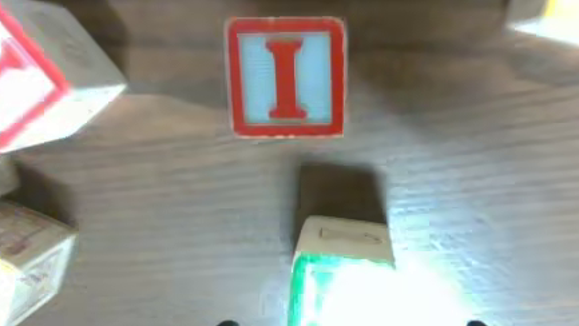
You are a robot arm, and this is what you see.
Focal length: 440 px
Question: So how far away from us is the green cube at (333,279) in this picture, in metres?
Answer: About 0.123 metres.

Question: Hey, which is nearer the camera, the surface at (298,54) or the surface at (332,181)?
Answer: The surface at (298,54).

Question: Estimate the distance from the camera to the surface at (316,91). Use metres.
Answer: About 0.112 metres.

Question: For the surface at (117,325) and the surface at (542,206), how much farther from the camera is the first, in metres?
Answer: About 0.033 metres.

